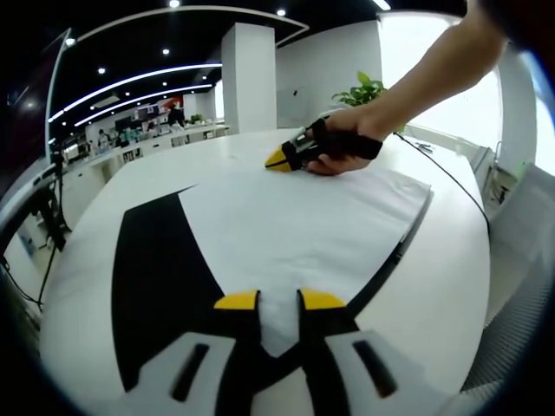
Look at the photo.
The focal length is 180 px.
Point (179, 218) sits 0.22 meters from the camera.
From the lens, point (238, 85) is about 2.29 meters away.
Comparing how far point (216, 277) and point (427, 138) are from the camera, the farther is point (427, 138).
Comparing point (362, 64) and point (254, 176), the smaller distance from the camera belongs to point (254, 176).
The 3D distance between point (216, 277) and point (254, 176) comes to 0.22 meters.
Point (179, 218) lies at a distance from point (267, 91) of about 3.09 meters.
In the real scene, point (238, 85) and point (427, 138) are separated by 2.75 meters, point to point.
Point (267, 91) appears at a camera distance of 2.60 meters.
